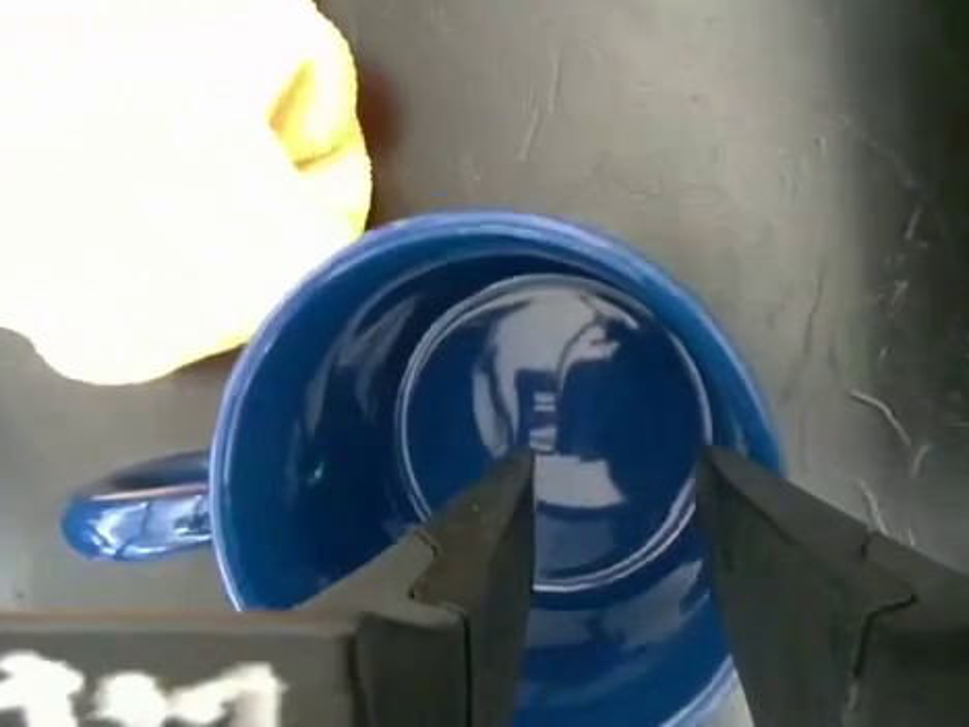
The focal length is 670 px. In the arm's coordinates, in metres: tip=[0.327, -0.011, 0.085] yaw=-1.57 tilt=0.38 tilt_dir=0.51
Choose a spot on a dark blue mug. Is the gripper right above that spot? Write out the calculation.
Dark blue mug: pixel (489, 334)
Spot straight below the gripper: (640, 419)
Error right in the picture ≈ -0.040 m
Error up in the picture ≈ 0.022 m
Picture right, in the arm's axes = (cos(yaw), sin(yaw)) = (cos(-1.57), sin(-1.57)) = (0.001, -1.000)
Picture up, in the arm's axes = (-sin(yaw), cos(yaw)) = (1.000, 0.001)
Move = error right × picture right + error up × picture up = -0.040 × (0.001, -1.000) + 0.022 × (1.000, 0.001) = (0.022, 0.040) m
Target = tip + move = (0.327, -0.011) + (0.022, 0.040) = (0.349, 0.029) m
Distance to move = √(0.022² + 0.040²) = 0.046 m
Lined up (within 0.02 m)? 0.046 ≥ 0.02, so no
